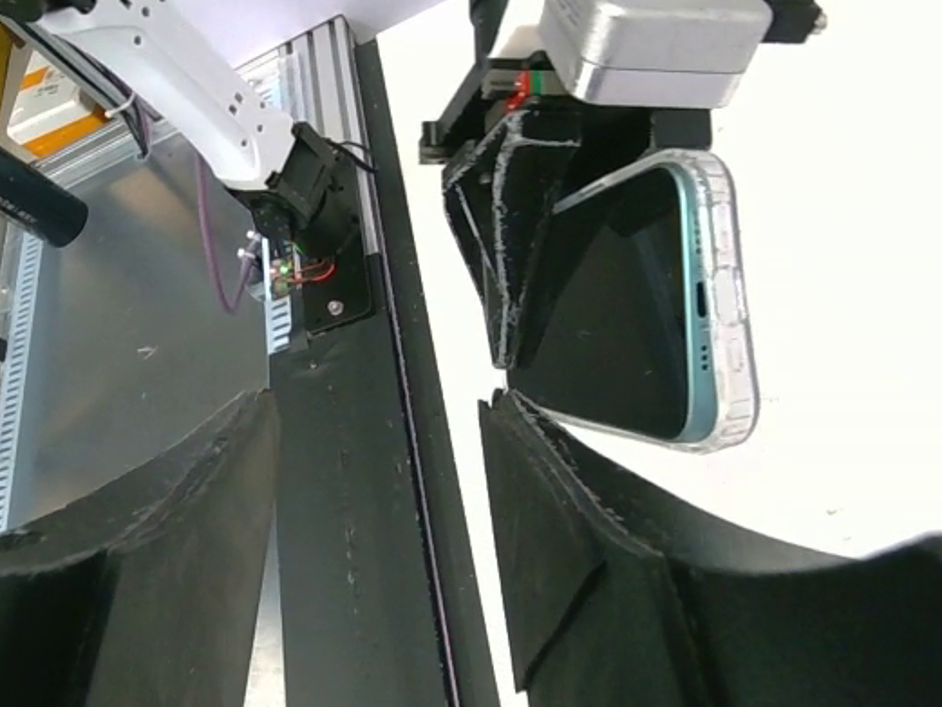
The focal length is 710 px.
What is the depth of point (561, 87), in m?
0.208
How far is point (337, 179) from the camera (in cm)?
69.3
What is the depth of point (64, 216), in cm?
83.0
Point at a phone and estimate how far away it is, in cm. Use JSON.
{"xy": [644, 357], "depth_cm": 19.1}
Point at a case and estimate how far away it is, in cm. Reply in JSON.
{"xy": [720, 257], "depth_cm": 16.9}
